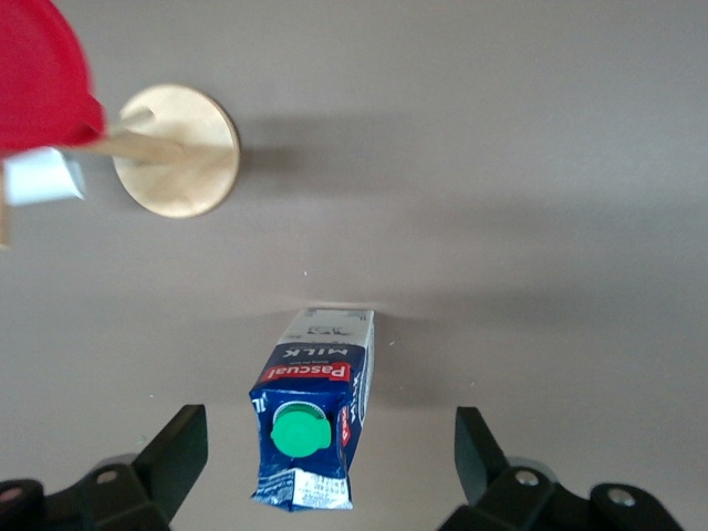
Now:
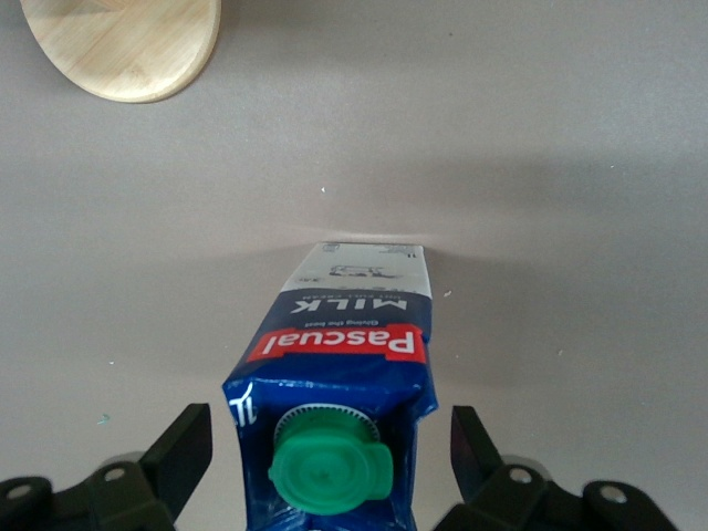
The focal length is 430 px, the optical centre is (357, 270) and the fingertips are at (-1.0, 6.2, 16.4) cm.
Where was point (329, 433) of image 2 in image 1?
[301, 415]
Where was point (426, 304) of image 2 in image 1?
[359, 351]
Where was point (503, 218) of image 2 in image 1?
[427, 291]
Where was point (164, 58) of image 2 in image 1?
[202, 191]
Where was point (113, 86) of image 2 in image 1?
[168, 208]
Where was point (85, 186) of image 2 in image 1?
[144, 271]
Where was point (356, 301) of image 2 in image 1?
[319, 350]
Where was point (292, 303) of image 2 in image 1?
[283, 351]
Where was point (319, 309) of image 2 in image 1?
[298, 354]
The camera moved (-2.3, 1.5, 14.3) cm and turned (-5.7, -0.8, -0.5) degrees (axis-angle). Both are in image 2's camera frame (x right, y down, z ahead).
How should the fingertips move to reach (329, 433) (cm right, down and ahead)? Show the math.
Match in image 1: (301, 415)
Lens distortion: small
With the camera's turn undone = (301, 415) rotated by (5.7, 0.8, 0.5) degrees = (308, 368)
Disparity in y = 368 - 433 = -65 px
Pixels from centre = 368 - 270 = 98 px
Depth = (focal length * move down - pixels from centre * move ahead) / disparity = (430 * 1.5 - 98 * 14.3) / (-65) = (645 - 1401.4) / (-65) = -756.4 / (-65) = 11.6 cm
Right of the camera = (x - centre x) * depth / focal length = (329 - 357) * 11.6 / 430 = -0.8 cm
Down from the camera = (y - centre y) * depth / focal length = (433 - 270) * 11.6 / 430 = 4.4 cm
From the fingertips = (right, down, depth) - fingertips = (-0.8, 4.4, 11.6) - (-1.0, 6.2, 16.4) = (0.2, -1.8, -4.8) cm
Between the fingers? no
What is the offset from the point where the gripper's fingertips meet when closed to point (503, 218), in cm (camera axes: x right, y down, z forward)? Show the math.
Match in image 1: (427, 291)
Lens distortion: small
With the camera's turn undone = (427, 291) rotated by (5.7, 0.8, 0.5) degrees = (433, 249)
Disparity in x = 433 - 503 = -70 px
Pixels from centre = 433 - 357 = 76 px
Depth = (focal length * move right - pixels from centre * move ahead) / disparity = (430 * (-2.3) - 76 * 14.3) / (-70) = (-989 - 1086.8) / (-70) = -2075.8 / (-70) = 29.7 cm
Right of the camera = (x - centre x) * depth / focal length = (503 - 357) * 29.7 / 430 = 10.1 cm
Down from the camera = (y - centre y) * depth / focal length = (218 - 270) * 29.7 / 430 = -3.6 cm
From the fingertips = (right, down, depth) - fingertips = (10.1, -3.6, 29.7) - (-1.0, 6.2, 16.4) = (11.1, -9.8, 13.3) cm
Between the fingers? no
